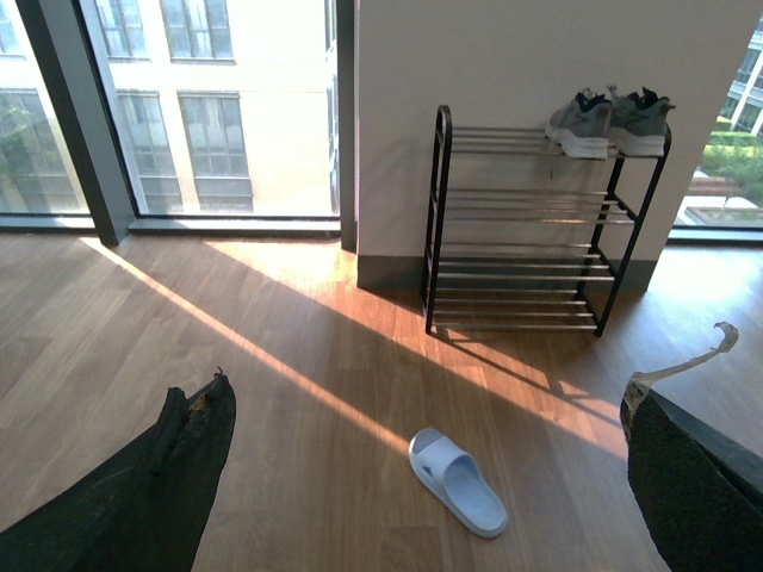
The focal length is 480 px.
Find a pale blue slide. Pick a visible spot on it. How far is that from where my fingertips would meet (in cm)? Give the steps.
Where the fingertips would meet: pixel (422, 391), depth ≈ 10.2 cm
Pale blue slide: pixel (448, 471), depth ≈ 81.6 cm
Forward = object depth - fingertip depth = 81.6 - 10.2 = 71.4 cm
Right of the fingertips ≈ 10.7 cm
Down from the fingertips ≈ 28.8 cm
Straight-line distance = √(forward² + right² + down²) = √(71.4² + 10.7² + 28.8²) = 77.7 cm
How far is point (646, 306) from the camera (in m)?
1.281
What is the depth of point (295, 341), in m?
1.162
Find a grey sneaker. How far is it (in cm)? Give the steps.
Location: (578, 125)
Opposite edges: (574, 157), (580, 92)
Size in the image = √((580 - 574)² + (157 - 92)²) = 65 px
True size ≈ 12.8 cm
Distance = focal length · true size / size in the image = 480 · 12.8 / 65 = 94.5 cm
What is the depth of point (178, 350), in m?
1.134
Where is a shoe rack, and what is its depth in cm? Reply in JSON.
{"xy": [578, 292], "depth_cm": 132.1}
